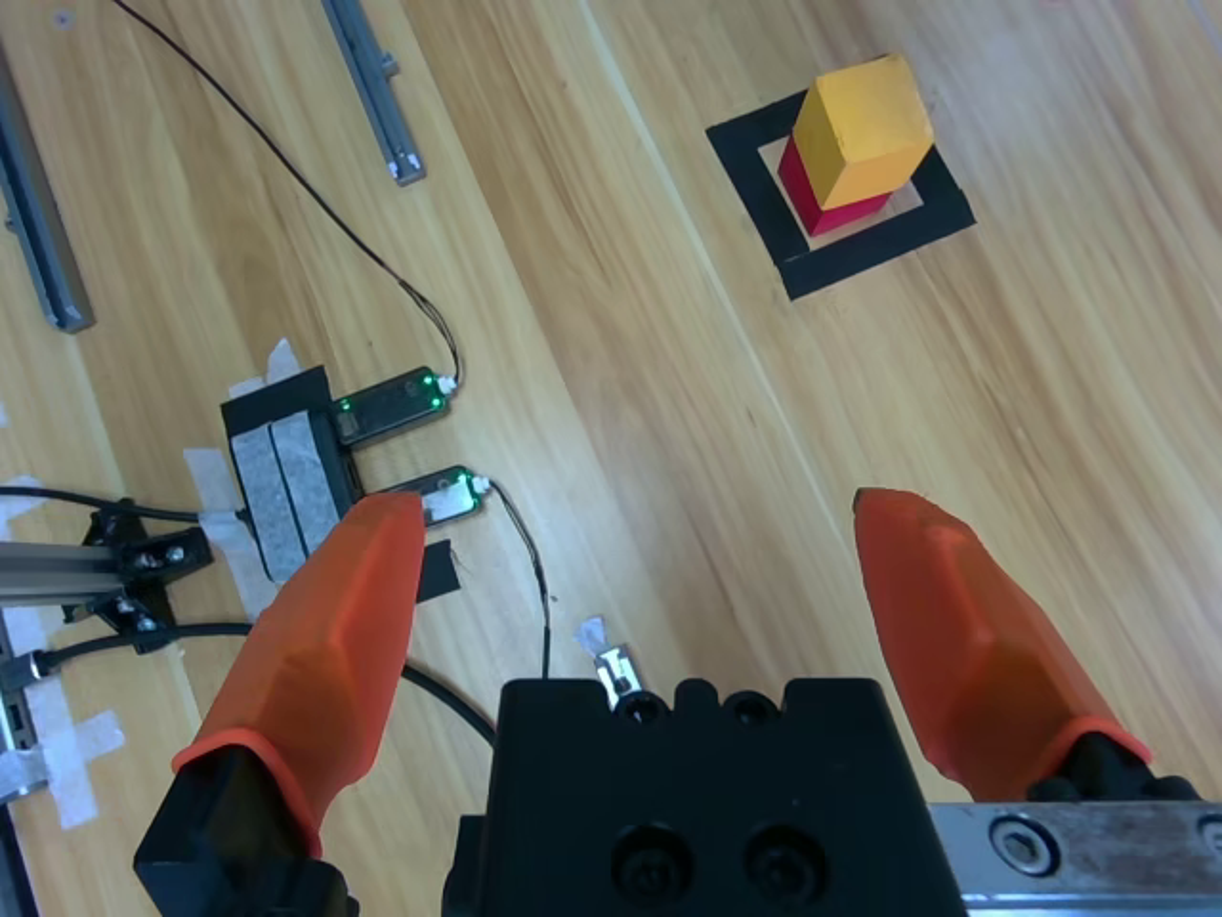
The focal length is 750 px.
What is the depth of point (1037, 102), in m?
0.380
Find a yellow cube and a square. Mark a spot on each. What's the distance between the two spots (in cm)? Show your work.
Yellow cube: pixel (863, 132), depth ≈ 29.8 cm
Square: pixel (944, 211), depth ≈ 37.4 cm
Offset in the image plane ≈ 6.6 cm
Depth offset = 37.4 − 29.8 = 7.6 cm
Total distance = √(offset in the image plane² + depth offset²) = √(6.6² + 7.6²) = 10.1 cm
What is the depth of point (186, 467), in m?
0.373
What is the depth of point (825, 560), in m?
0.355
